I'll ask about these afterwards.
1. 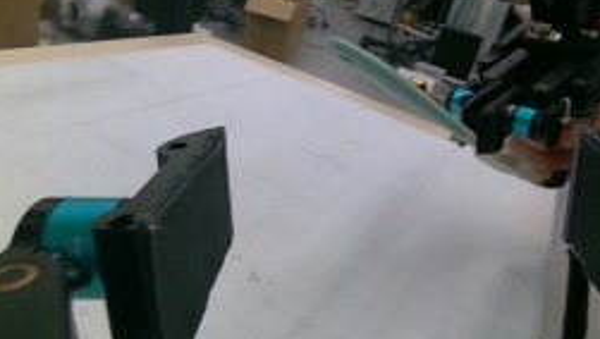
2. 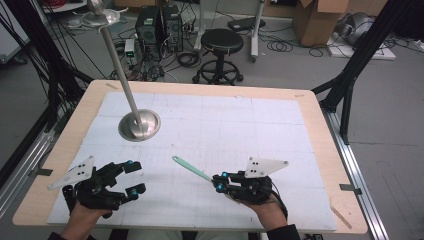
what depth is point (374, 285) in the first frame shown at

0.33 metres.

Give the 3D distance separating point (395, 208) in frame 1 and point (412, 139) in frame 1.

0.18 metres.

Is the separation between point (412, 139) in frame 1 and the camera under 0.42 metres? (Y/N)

N.

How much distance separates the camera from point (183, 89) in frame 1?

0.56 metres.

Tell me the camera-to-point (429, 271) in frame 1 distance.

0.36 metres.

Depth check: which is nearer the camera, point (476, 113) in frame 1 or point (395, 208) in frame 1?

Point (476, 113) in frame 1.

